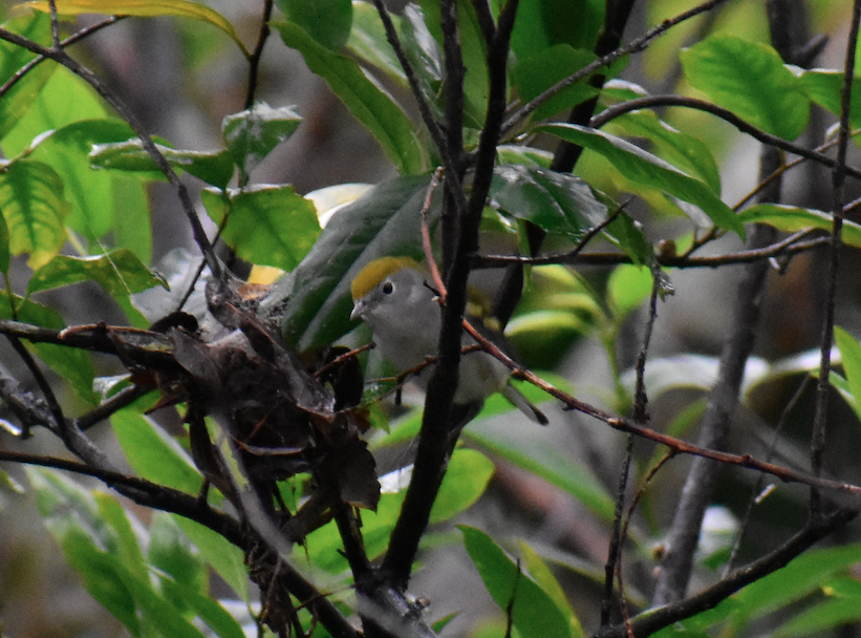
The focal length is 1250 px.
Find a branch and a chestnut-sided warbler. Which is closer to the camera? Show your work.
Branch: pixel (668, 260), depth ≈ 55.3 cm
Chestnut-sided warbler: pixel (420, 333), depth ≈ 60.9 cm
Depths: 55.3 < 60.9
Answer: branch
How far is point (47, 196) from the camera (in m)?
0.501
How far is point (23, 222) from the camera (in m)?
0.504
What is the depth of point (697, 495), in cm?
66.5
